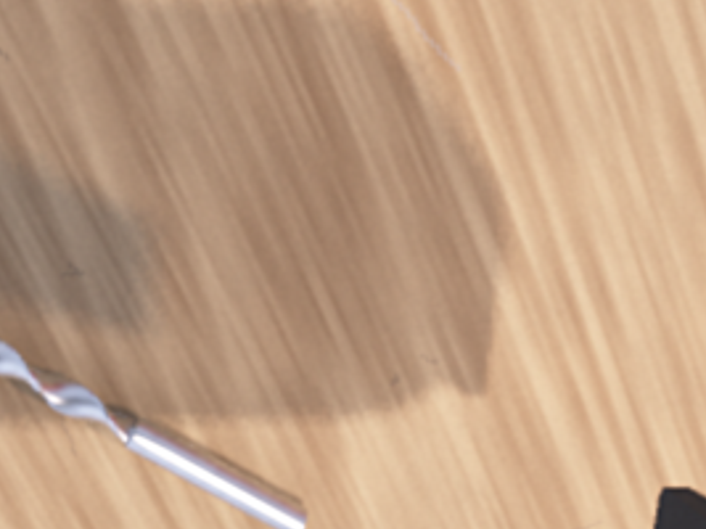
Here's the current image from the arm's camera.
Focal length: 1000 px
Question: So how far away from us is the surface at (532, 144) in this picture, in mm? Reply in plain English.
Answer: The distance from the camera to the surface at (532, 144) is 184 mm.

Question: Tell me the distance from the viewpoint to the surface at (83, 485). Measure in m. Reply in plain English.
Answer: From where the picture was taken, the surface at (83, 485) is about 0.18 m away.

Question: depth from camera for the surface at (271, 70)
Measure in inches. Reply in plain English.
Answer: The camera is separated from the surface at (271, 70) by 7 in.

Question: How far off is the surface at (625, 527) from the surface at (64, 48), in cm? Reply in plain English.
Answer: Taking depth into account, the surface at (64, 48) and the surface at (625, 527) are 14 cm apart.

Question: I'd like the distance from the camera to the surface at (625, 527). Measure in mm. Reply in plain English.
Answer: The distance between the lens and the surface at (625, 527) is 205 mm.

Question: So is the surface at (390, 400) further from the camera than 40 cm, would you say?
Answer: Nope.

